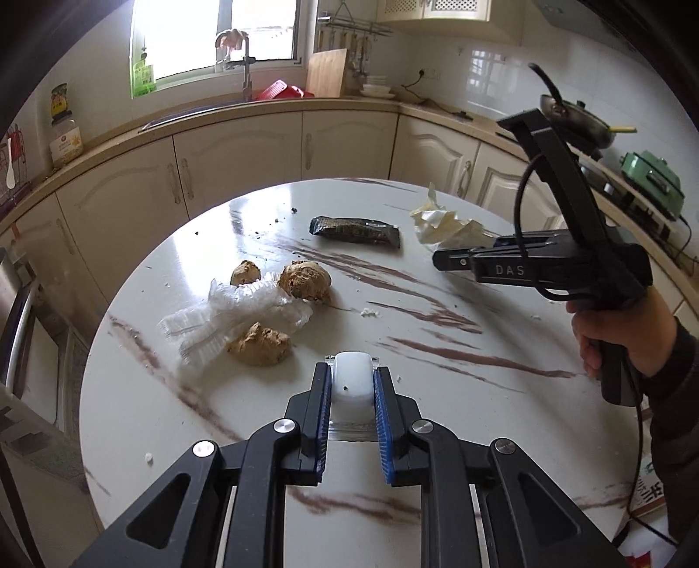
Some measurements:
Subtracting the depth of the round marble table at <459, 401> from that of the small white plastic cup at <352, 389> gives -2.4 in.
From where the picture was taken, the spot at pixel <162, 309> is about 7.7 in away.
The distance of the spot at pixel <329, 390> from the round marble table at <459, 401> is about 4.3 in.
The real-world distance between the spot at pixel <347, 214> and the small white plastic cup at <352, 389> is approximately 10.1 in.
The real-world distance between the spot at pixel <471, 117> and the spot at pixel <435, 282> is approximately 58.9 in.
